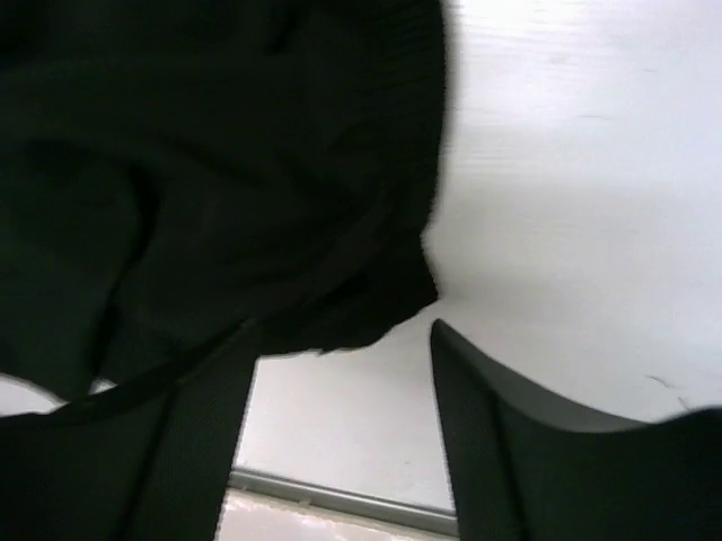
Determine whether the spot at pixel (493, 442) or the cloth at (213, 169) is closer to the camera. The spot at pixel (493, 442).
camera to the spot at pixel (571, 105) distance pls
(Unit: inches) Around 8.5 inches.
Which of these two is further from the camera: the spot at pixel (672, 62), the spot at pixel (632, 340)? The spot at pixel (632, 340).
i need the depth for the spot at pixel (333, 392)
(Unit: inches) Around 12.7 inches.
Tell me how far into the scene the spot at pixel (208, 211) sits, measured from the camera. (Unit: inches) Around 10.0 inches.
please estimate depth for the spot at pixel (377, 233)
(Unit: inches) Around 9.9 inches.
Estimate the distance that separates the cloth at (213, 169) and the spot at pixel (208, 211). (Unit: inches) Around 1.0 inches.
